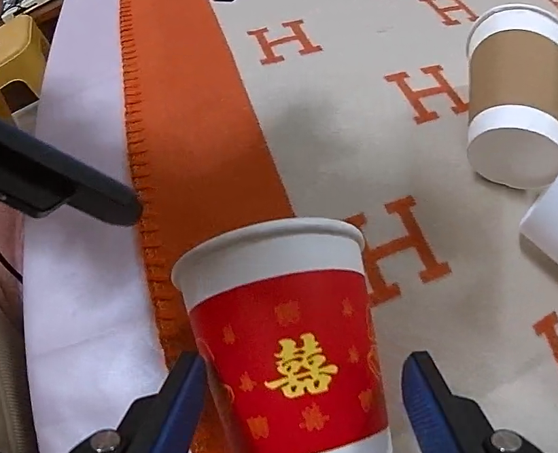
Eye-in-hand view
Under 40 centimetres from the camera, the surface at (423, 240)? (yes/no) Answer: Yes.
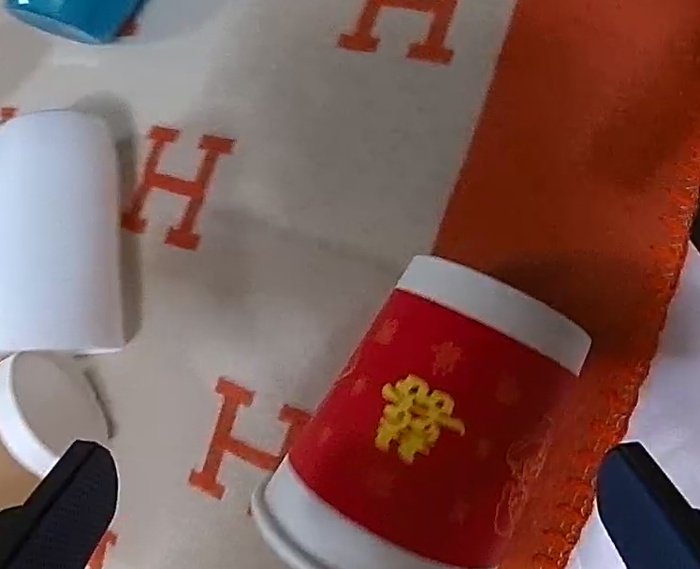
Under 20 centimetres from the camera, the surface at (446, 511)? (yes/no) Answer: Yes.
